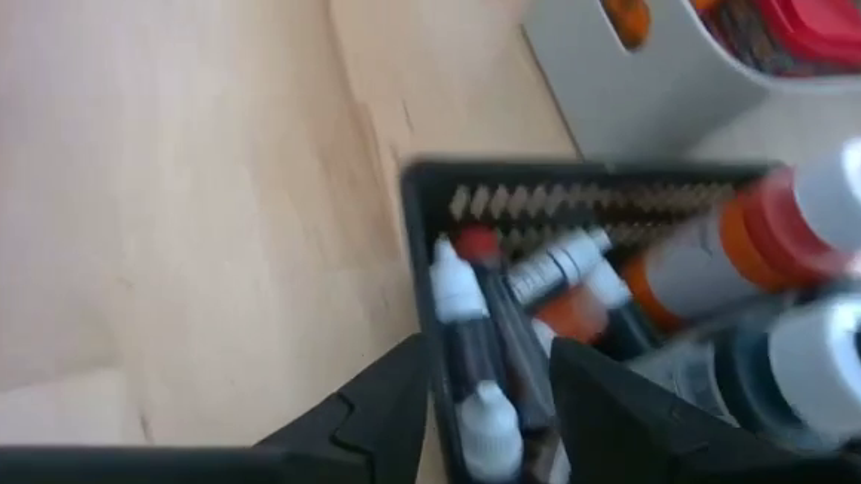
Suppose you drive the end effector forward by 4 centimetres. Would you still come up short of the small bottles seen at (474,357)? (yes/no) no
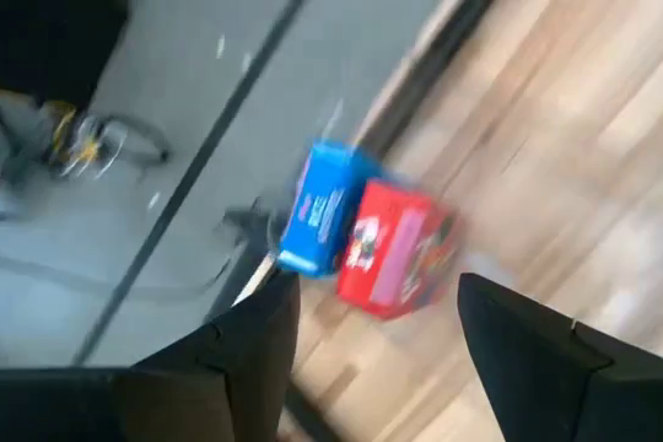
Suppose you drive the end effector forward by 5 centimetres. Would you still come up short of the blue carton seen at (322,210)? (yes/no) yes
